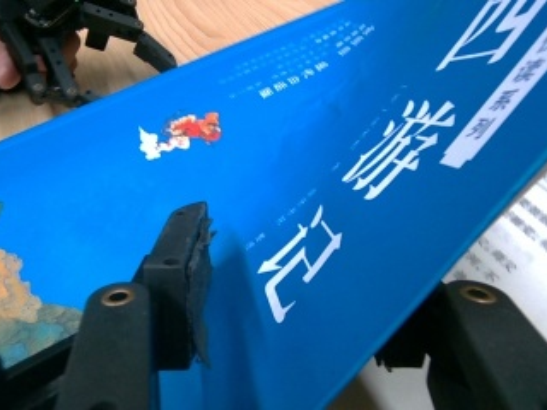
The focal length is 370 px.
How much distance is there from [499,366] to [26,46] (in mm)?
337

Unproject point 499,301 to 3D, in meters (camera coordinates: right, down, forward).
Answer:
(0.040, 0.017, 0.068)

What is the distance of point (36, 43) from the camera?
27.5cm

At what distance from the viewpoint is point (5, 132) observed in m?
0.319

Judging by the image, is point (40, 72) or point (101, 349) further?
point (40, 72)

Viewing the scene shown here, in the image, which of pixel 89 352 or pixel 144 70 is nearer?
pixel 89 352

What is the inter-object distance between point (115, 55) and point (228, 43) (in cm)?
12.0

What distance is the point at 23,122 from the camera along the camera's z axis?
32.5 centimetres

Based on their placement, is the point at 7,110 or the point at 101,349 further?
the point at 7,110

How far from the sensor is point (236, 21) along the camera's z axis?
1.283ft

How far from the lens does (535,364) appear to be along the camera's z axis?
53mm

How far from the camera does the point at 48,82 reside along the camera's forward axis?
0.935ft

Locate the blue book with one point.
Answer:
[294,171]

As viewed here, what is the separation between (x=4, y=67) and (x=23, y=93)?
92 mm

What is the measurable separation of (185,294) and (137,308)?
11 millimetres

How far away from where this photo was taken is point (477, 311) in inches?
2.54

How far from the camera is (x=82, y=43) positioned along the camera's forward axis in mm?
390

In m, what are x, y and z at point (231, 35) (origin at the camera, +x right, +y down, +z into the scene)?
(-0.043, -0.174, 0.377)
